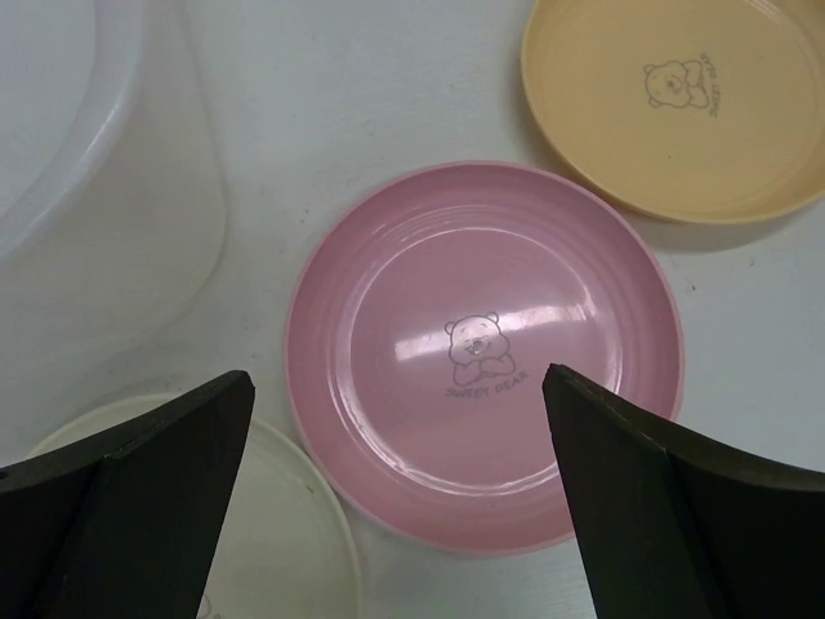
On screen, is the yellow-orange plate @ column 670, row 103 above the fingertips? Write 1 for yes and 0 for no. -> 1
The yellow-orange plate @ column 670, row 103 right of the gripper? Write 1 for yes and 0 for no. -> 1
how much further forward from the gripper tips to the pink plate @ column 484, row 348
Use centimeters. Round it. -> roughly 8 centimetres
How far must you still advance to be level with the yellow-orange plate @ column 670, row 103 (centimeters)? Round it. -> roughly 21 centimetres
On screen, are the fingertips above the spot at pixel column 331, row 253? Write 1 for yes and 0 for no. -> 0
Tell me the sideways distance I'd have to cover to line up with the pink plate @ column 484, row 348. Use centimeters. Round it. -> 4 centimetres to the right
